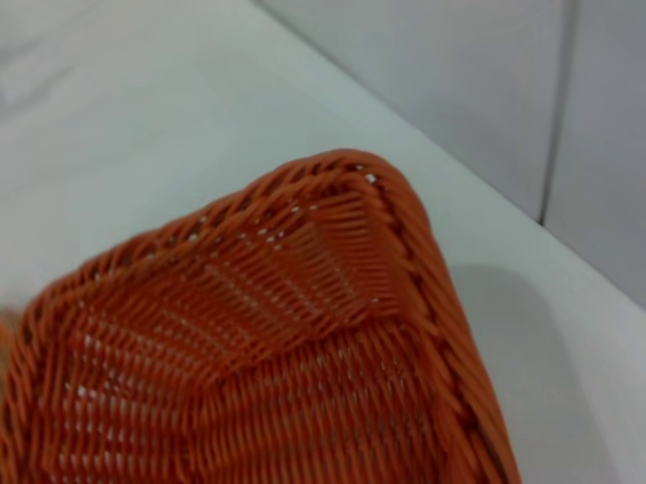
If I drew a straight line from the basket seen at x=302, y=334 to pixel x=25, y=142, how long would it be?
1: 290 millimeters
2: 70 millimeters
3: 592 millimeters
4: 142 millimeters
1: 290 millimeters

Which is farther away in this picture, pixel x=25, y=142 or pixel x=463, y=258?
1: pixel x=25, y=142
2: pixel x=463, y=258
1: pixel x=25, y=142

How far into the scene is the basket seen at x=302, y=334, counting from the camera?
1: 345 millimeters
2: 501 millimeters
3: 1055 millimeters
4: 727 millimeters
1: 345 millimeters

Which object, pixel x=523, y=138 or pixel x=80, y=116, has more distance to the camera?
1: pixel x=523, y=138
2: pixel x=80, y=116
2: pixel x=80, y=116

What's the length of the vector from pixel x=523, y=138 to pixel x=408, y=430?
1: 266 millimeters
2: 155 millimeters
2: 155 millimeters

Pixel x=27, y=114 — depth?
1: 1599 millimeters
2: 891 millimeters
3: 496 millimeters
3: 496 millimeters

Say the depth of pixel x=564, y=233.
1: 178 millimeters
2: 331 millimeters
2: 331 millimeters

